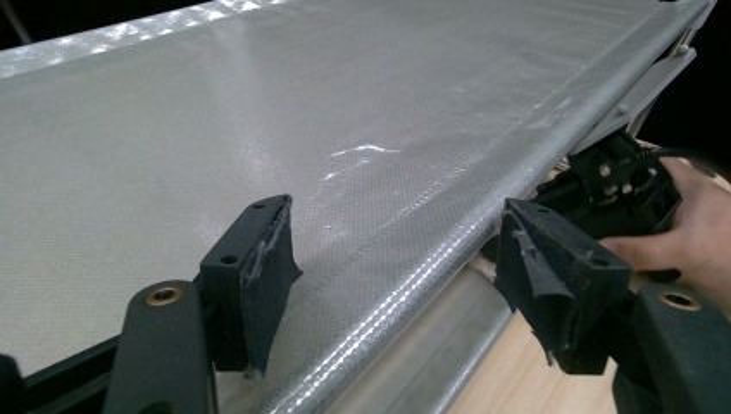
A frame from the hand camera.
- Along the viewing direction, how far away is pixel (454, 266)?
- About 4.7 in.
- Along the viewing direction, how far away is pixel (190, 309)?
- About 2.5 in.
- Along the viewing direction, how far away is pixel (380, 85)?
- About 10.6 in.
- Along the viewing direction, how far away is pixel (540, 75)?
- About 10.3 in.
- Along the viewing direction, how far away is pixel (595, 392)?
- About 9.8 in.
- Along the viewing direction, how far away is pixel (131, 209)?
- About 7.5 in.
